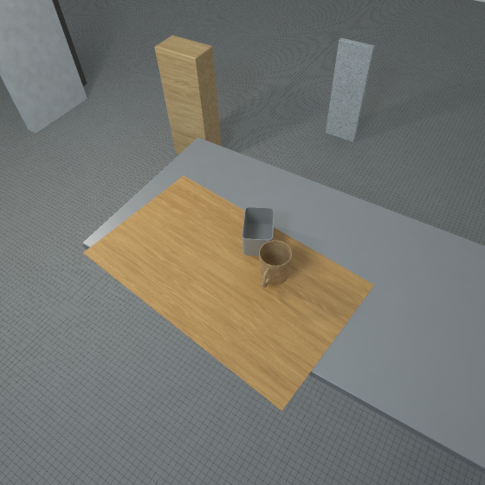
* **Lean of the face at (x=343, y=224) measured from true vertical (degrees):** 90
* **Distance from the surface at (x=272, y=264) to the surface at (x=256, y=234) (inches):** 4.6
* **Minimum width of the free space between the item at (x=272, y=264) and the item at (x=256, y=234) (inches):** 0.7
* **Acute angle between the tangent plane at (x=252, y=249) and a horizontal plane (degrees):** 90
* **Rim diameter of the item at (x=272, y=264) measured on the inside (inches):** 3.1
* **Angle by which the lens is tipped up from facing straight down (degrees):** 39
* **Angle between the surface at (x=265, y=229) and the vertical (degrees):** 90
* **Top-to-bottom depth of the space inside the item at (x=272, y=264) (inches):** 3.4
